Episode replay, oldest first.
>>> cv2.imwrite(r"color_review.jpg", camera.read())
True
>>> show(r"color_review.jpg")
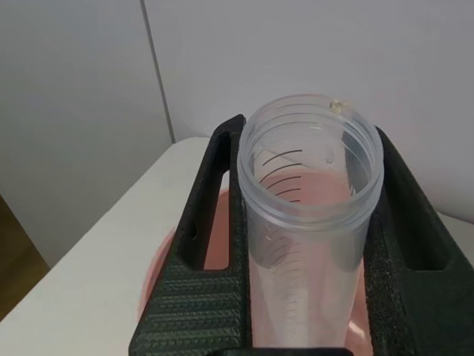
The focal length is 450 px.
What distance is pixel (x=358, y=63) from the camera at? 10.6 in.
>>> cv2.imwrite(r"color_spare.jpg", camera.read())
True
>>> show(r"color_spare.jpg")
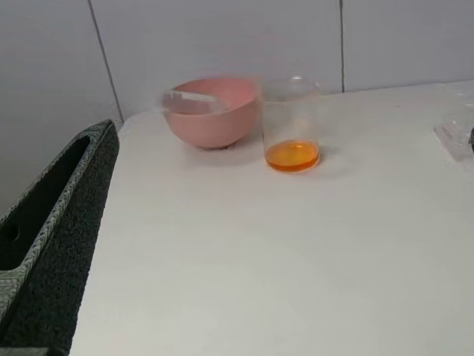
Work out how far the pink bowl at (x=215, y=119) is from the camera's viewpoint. 23.4 in.
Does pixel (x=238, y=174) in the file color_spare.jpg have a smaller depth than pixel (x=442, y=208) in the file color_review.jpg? No.
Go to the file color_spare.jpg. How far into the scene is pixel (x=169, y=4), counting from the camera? 27.7 in.
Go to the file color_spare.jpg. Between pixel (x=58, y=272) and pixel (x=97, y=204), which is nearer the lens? Pixel (x=58, y=272).
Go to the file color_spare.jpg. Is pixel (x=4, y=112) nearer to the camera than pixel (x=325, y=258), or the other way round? Pixel (x=325, y=258).
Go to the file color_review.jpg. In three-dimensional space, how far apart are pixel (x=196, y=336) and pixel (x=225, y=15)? 10.1 in.
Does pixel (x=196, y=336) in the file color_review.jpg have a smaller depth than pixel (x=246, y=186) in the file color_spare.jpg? Yes.
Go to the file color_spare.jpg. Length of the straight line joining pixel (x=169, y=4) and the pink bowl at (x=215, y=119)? 9.5 in.
